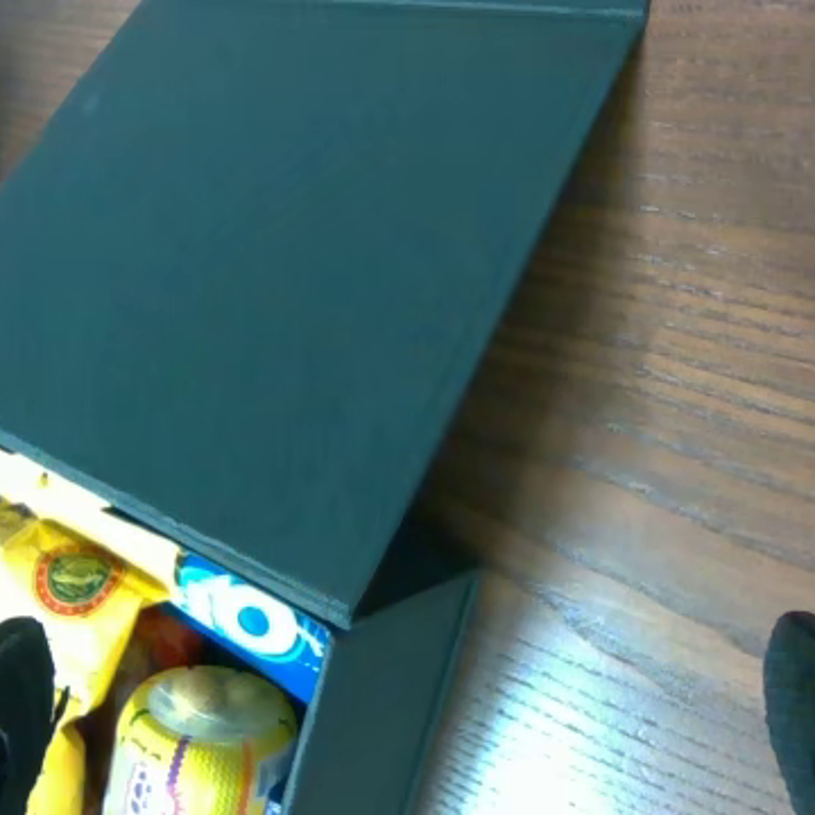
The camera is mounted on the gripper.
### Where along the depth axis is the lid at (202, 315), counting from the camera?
20.4 cm

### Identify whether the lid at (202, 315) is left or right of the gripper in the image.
left

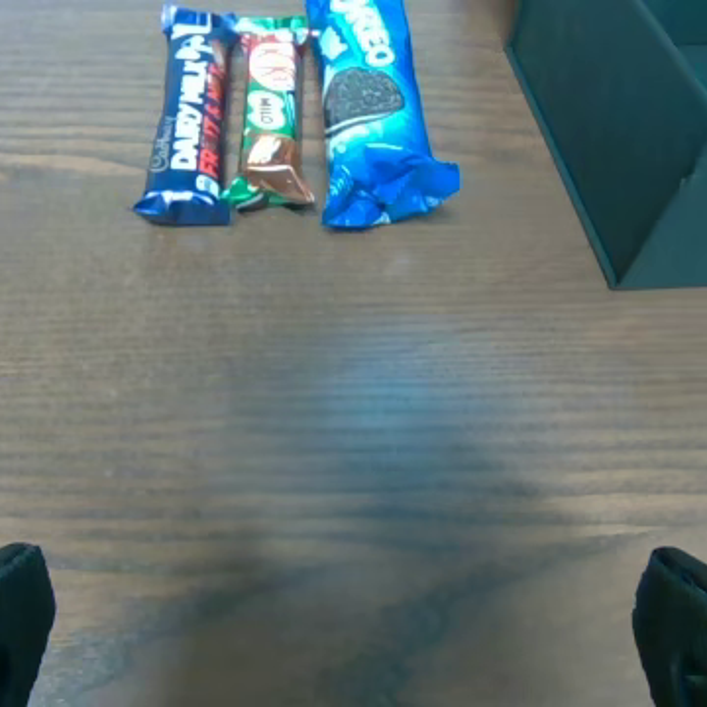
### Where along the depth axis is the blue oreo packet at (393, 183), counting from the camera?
25.6 cm

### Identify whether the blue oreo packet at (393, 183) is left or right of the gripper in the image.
right

